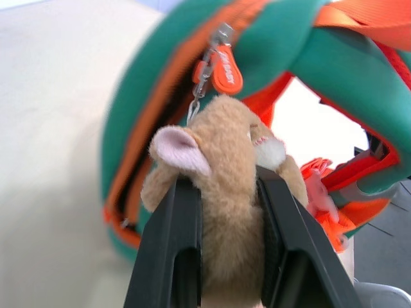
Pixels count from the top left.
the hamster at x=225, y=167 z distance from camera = 75mm.
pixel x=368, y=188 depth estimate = 181mm.
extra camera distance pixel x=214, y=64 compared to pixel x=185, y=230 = 49mm.
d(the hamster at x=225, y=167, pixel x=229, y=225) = 17mm.
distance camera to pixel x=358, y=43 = 121mm.
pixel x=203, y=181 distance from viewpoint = 73mm.
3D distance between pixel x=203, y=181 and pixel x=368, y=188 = 160mm.
